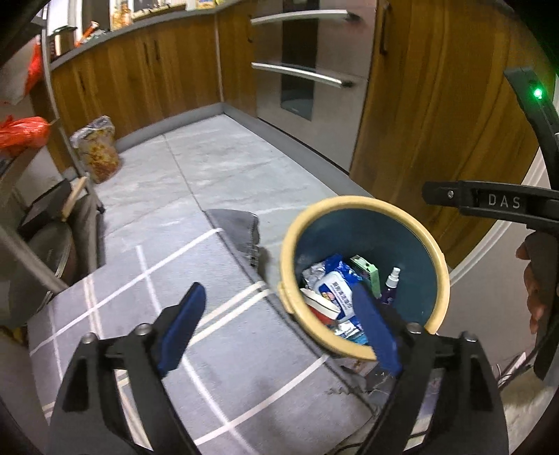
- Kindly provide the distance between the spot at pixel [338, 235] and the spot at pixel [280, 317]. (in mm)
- 202 millimeters
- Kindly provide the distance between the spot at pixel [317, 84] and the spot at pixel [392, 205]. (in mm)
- 486 millimeters
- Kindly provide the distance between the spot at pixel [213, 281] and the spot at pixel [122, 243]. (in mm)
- 554 millimeters
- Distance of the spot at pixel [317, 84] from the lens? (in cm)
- About 56.4 centimeters from the camera.
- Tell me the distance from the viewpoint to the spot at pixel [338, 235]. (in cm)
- Its depth is about 38.8 centimeters.
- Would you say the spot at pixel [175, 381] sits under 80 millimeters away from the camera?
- no
